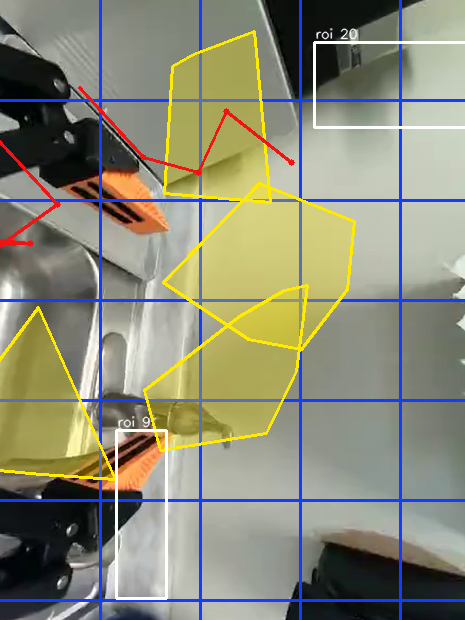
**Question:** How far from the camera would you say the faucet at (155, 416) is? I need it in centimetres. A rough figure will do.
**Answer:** around 33 cm

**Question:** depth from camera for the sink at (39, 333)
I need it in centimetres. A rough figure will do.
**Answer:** around 43 cm

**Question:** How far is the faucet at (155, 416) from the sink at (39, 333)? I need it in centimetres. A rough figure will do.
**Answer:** around 28 cm

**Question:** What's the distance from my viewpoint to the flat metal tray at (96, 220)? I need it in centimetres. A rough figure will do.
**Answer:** around 44 cm

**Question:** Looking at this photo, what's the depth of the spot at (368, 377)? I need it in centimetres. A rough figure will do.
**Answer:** around 35 cm

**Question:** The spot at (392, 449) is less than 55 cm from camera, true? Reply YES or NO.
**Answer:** YES

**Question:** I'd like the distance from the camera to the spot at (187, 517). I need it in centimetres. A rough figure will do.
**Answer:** around 39 cm

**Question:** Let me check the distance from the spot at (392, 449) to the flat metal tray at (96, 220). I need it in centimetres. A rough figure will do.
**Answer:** around 56 cm

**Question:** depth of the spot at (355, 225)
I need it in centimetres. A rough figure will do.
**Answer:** around 43 cm

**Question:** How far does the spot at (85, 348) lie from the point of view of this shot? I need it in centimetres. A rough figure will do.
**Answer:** around 40 cm

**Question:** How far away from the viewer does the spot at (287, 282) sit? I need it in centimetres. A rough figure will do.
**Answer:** around 45 cm

